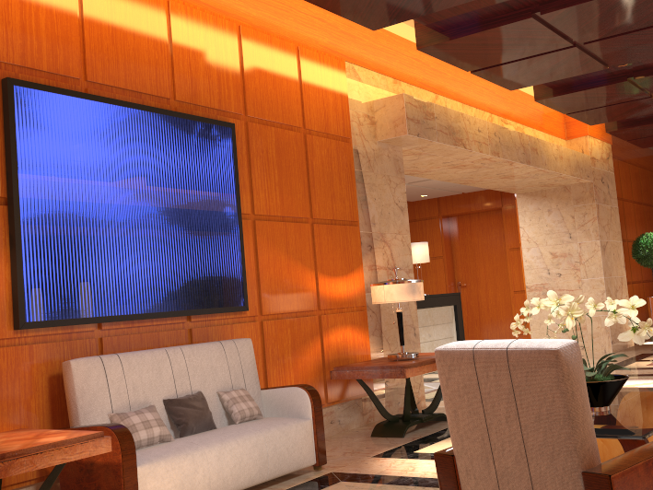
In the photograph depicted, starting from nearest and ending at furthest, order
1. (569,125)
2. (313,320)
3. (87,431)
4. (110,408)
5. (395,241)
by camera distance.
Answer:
(87,431), (110,408), (313,320), (395,241), (569,125)

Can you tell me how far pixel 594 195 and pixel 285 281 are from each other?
26.3 ft

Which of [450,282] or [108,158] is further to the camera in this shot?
[450,282]

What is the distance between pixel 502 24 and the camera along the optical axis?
6.69m

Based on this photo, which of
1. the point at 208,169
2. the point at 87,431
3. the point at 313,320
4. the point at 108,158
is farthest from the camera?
the point at 313,320

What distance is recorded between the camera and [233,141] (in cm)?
626

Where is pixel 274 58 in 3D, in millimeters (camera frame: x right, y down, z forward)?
(-440, -1591, 6931)

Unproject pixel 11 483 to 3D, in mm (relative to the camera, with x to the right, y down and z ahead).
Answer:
(-1731, 1308, 4475)

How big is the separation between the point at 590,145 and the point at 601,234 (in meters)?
1.46

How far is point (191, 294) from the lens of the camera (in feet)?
18.8

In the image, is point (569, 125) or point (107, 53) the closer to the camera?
point (107, 53)

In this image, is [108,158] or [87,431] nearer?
[87,431]

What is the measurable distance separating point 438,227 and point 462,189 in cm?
199

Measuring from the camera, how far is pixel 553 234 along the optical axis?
1352 centimetres

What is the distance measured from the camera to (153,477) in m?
4.36

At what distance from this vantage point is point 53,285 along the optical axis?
478cm

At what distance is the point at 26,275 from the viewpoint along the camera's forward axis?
15.2 ft

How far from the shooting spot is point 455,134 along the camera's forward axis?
903 cm

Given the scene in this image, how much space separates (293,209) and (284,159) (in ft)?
1.40

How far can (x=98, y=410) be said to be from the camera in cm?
464

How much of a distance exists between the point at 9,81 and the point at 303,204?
2.94 metres

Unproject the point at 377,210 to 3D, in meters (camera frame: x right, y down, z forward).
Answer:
(0.50, -0.35, 8.15)

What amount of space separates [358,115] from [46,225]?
3.99 meters
